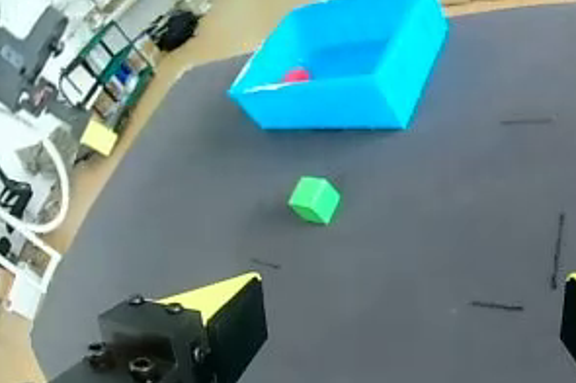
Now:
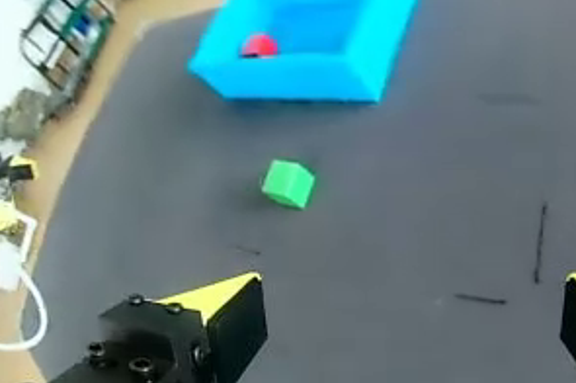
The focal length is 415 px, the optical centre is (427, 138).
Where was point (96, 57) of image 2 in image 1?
[133, 106]
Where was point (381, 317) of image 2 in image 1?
[395, 325]
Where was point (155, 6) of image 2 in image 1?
[194, 56]
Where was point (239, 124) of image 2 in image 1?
[271, 150]
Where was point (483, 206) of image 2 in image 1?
[501, 217]
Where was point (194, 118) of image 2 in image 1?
[228, 146]
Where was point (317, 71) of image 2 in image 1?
[347, 95]
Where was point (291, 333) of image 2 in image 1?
[303, 341]
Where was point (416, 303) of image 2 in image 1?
[431, 311]
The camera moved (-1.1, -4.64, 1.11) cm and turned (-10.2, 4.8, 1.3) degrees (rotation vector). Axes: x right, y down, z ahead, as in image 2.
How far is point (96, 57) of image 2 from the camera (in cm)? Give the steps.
Match in image 1: (133, 106)
Lens distortion: too large to triangulate
Estimated depth ≈ 273.7 cm
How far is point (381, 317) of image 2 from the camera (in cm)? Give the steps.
Match in image 1: (395, 325)
Lens distortion: too large to triangulate
Estimated depth ≈ 28.2 cm
